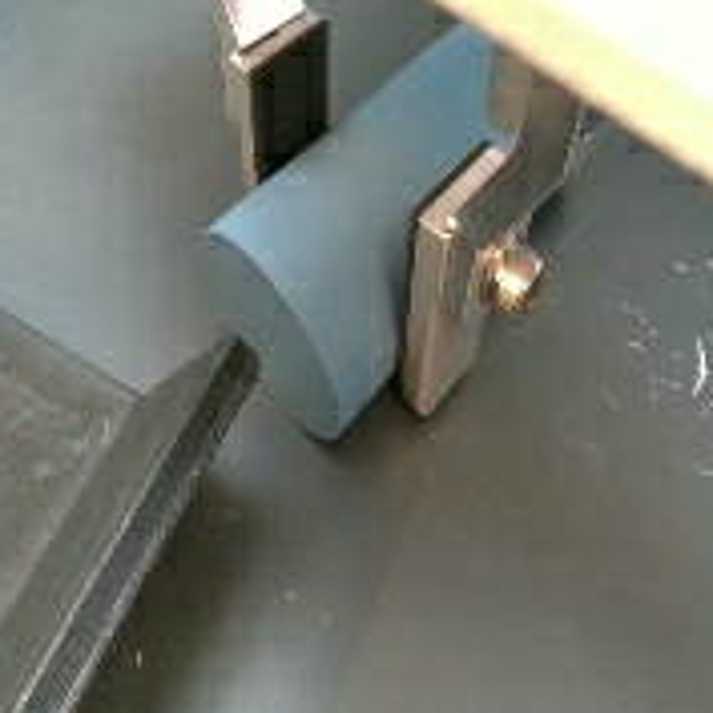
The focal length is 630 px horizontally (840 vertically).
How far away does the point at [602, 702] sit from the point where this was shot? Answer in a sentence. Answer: The depth at the point at [602, 702] is 0.114 m.
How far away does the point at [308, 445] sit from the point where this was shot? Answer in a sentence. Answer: The depth at the point at [308, 445] is 0.135 m.
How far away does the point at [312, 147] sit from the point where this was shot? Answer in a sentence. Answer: The depth at the point at [312, 147] is 0.135 m.
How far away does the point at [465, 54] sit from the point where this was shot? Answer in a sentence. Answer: The depth at the point at [465, 54] is 0.154 m.
